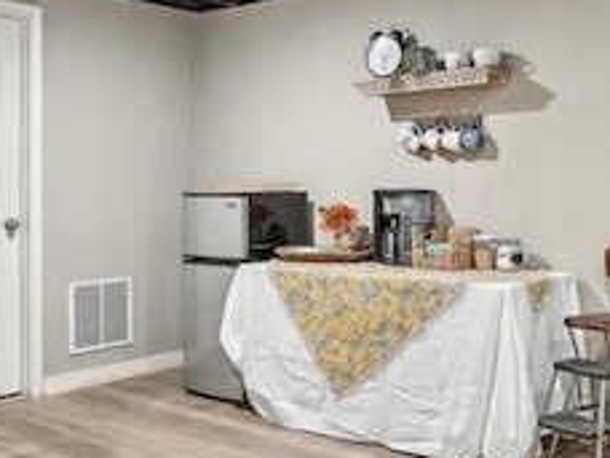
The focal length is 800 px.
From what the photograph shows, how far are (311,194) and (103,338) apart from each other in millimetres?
1582

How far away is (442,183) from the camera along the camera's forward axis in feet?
13.8

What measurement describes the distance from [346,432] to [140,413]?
3.99ft

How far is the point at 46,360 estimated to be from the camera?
493cm

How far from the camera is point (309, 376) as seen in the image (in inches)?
157

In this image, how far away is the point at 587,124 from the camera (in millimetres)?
3599

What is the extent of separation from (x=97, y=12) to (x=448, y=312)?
304 centimetres

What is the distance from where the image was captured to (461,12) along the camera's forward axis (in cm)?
407

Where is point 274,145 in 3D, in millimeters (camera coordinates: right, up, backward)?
(-166, 527, -5092)

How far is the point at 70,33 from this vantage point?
16.4 feet

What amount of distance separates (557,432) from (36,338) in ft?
9.96

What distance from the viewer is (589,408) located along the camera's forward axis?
3576 millimetres

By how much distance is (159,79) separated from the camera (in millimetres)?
5446

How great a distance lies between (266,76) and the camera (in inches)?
202

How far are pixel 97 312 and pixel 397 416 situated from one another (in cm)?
229

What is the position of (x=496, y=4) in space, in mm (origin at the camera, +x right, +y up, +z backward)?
(976, 1138, -3923)

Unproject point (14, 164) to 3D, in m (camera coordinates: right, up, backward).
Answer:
(-1.60, 0.37, -4.79)
